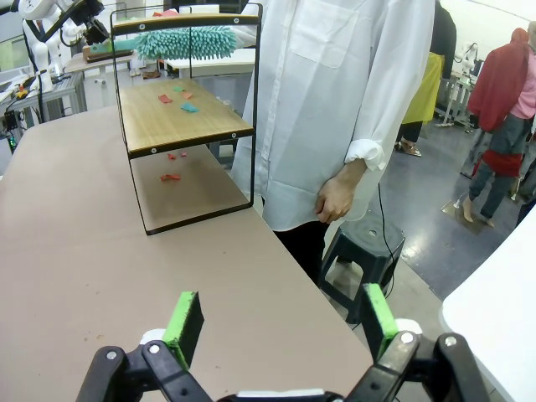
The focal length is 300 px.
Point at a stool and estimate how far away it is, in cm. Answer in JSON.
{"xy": [358, 242], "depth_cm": 123.2}
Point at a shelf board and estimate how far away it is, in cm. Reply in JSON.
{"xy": [157, 125], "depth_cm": 48.4}
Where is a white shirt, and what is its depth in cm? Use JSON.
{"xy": [341, 69], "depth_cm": 55.3}
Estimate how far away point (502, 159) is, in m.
1.709
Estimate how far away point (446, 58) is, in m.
2.201
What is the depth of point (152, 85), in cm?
69.0
